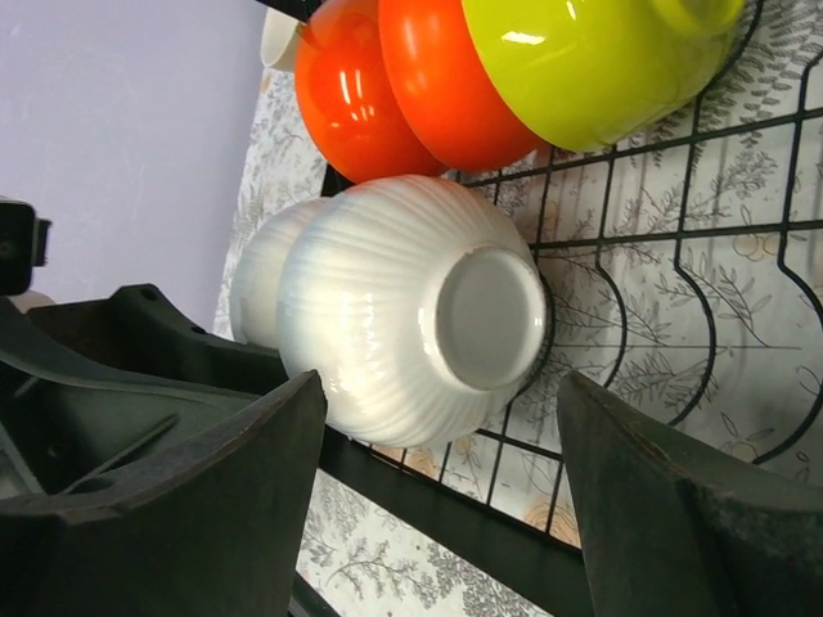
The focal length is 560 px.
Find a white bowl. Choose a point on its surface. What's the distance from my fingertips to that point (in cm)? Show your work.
Where the fingertips would meet: at (439, 383), depth ≈ 14.9 cm
White bowl: at (412, 307), depth ≈ 19.2 cm
Ahead = object depth − fingertip depth = 19.2 − 14.9 = 4.3 cm
Right of the fingertips ≈ -1.0 cm
Down from the fingertips ≈ -2.1 cm
Straight-line distance = √(ahead² + right² + down²) = √(4.3² + (-1.0)² + (-2.1)²) = 4.9 cm
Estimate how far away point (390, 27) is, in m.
0.21
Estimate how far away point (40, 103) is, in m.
0.67
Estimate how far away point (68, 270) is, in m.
0.69
